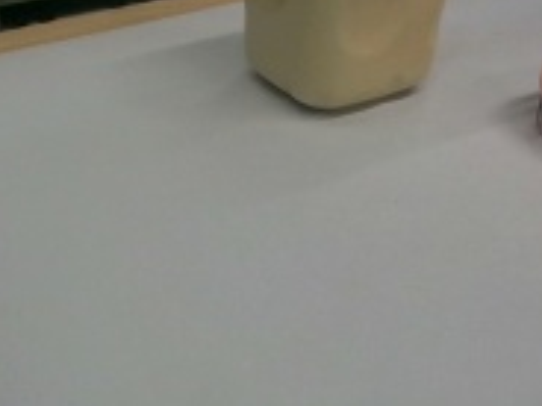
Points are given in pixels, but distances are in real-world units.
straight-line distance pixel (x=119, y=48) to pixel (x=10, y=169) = 14 cm
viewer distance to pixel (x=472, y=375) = 20 cm
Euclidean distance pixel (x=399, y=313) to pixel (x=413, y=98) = 16 cm
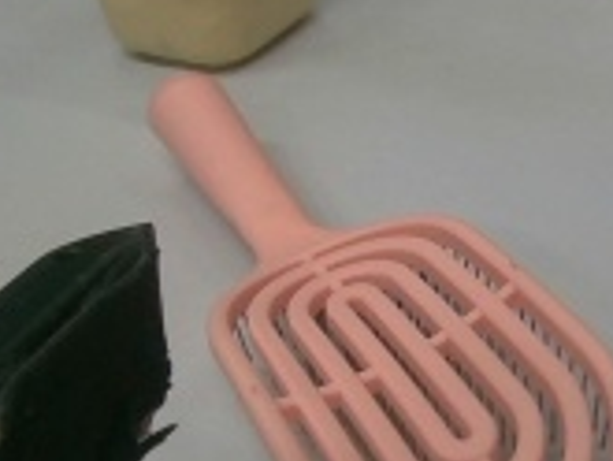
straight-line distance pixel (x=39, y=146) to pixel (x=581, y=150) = 22 cm
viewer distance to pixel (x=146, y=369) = 9 cm
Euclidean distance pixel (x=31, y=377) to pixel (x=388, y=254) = 15 cm
